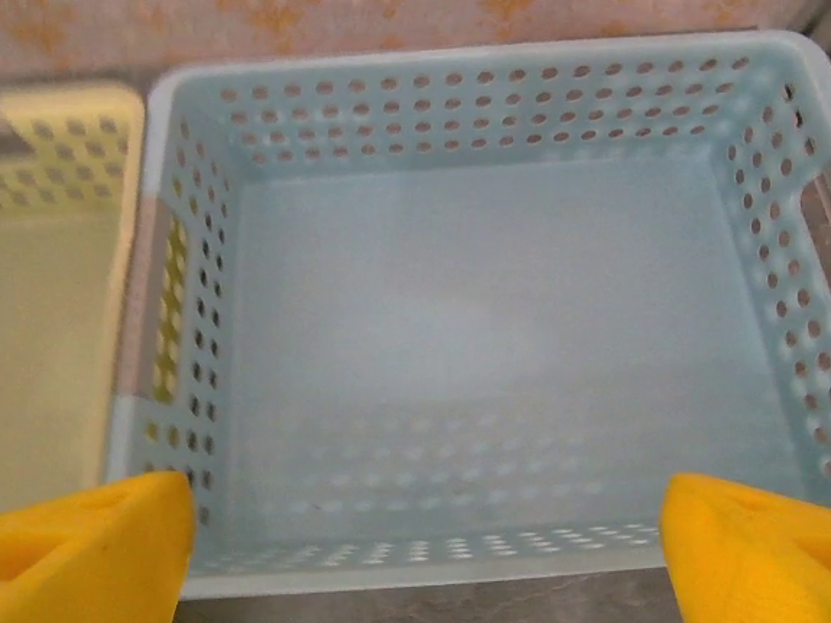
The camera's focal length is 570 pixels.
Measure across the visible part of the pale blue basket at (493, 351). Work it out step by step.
True span: about 21.0 cm
Opposite edges: (475, 50), (509, 578)
Span in pixels = sqrt((509 - 475)^2 + (578 - 50)^2) = 529 px
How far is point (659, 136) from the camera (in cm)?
30.8
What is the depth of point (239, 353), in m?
0.28
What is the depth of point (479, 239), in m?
0.30
